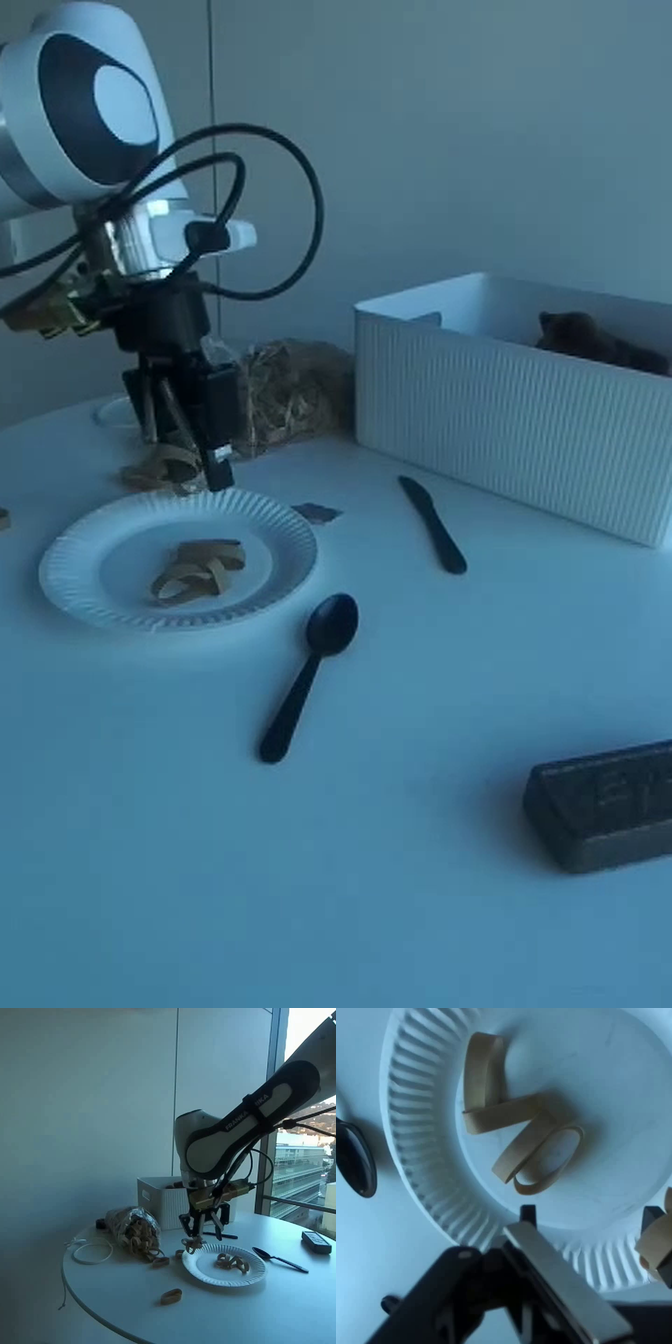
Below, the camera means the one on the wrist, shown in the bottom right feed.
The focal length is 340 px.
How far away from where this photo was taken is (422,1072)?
0.705 feet

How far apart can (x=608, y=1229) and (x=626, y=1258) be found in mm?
21

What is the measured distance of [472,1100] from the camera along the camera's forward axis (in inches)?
7.65

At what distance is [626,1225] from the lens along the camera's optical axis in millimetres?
217

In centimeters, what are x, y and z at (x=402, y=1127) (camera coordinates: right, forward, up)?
(-6.6, 22.9, 3.2)

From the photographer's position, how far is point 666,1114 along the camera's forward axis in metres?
0.187

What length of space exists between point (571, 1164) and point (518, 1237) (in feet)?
0.338

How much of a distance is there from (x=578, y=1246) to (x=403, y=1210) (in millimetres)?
139

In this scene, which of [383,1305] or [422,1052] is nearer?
[422,1052]

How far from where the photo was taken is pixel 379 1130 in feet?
0.835

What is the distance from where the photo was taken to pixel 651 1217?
15.5 cm

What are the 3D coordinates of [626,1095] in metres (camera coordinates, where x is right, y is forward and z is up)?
(0.070, 0.190, 0.046)

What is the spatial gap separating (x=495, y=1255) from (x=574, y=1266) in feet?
0.403

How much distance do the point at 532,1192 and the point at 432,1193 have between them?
0.073m

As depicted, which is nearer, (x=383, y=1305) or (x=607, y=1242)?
(x=607, y=1242)

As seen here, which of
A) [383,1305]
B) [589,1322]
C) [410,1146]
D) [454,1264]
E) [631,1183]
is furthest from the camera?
[383,1305]

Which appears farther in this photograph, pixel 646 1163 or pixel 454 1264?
pixel 646 1163

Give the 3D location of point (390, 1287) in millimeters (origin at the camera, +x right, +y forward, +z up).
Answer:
(-101, 316, -101)

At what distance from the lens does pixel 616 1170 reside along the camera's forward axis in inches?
8.14

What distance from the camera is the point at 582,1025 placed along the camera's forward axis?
0.184m

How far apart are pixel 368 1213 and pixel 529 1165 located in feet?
0.487

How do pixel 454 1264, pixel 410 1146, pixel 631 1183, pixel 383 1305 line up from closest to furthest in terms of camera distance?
1. pixel 454 1264
2. pixel 631 1183
3. pixel 410 1146
4. pixel 383 1305

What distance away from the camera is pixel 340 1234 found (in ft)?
1.017
